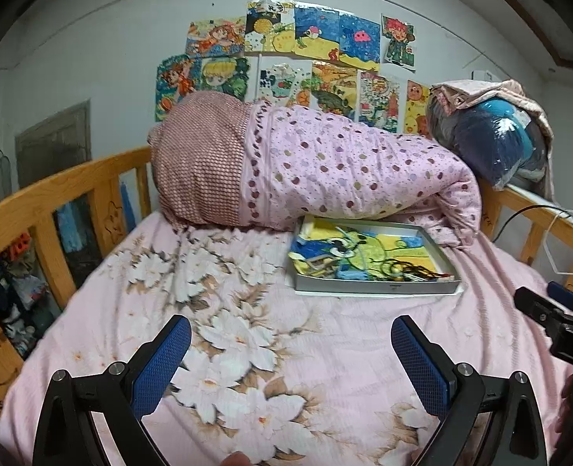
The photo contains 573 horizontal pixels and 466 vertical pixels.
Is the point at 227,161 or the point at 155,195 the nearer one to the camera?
the point at 227,161

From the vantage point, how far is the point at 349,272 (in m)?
0.41

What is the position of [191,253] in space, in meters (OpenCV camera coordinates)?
(-0.206, 0.042, 0.489)

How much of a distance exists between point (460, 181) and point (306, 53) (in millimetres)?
992

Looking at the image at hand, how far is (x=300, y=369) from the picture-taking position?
25.9cm

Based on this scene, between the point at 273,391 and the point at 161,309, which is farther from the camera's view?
the point at 161,309

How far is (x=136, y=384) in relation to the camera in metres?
0.06

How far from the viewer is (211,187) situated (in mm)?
533

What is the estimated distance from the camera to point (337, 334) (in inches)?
12.48

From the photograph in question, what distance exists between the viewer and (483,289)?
15.09 inches

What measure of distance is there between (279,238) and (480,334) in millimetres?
491

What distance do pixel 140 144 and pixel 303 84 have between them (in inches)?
36.31

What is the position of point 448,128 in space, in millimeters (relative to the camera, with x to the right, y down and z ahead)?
(589, -395, 669)

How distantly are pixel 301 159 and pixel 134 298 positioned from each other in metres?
0.47

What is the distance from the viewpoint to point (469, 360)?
24.4 centimetres

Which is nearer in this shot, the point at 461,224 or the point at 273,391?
the point at 273,391

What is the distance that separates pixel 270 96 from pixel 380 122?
2.077 feet

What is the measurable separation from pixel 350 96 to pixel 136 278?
127.3cm

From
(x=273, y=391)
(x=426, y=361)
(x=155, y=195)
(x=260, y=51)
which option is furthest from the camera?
(x=260, y=51)

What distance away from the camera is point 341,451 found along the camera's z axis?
156 mm

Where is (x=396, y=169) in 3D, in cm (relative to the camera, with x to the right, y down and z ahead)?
(26.9, -15.9, 52.7)

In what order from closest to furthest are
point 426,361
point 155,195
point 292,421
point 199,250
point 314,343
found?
1. point 426,361
2. point 292,421
3. point 314,343
4. point 199,250
5. point 155,195

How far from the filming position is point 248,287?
411 millimetres
